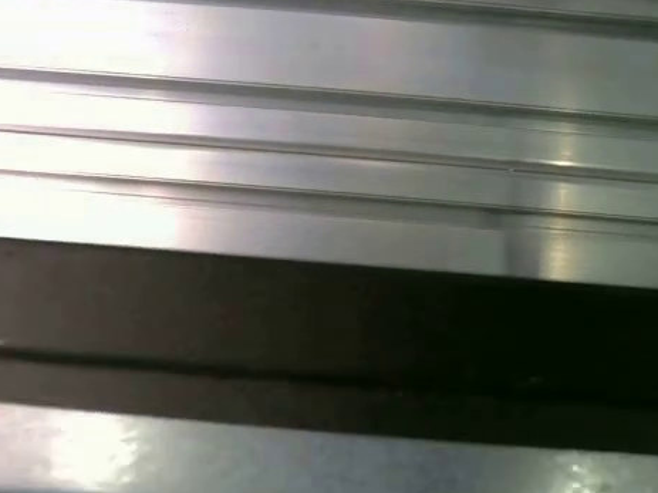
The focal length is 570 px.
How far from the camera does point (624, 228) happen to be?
0.222 metres

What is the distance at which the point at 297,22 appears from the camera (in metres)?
0.224

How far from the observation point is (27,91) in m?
0.229

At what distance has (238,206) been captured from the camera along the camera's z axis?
9.00 inches

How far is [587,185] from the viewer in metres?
0.223

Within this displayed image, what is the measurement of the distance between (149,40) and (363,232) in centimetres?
11.3

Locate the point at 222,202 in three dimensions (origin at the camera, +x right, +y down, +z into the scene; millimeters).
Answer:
(-42, -17, 229)

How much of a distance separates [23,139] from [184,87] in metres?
0.067

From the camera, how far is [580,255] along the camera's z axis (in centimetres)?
22.2

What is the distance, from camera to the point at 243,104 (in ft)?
0.750

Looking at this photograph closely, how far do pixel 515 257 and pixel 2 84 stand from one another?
0.215 meters

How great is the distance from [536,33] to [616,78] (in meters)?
0.036

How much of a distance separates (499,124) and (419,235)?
0.177 feet

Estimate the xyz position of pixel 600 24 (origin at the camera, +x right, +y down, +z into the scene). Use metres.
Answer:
(0.107, -0.088, 0.220)

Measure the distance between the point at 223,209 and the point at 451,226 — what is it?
91 millimetres

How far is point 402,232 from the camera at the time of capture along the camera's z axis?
0.740ft

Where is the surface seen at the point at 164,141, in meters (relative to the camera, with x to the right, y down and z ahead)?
(-0.066, -0.042, 0.230)

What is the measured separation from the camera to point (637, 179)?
0.221 m
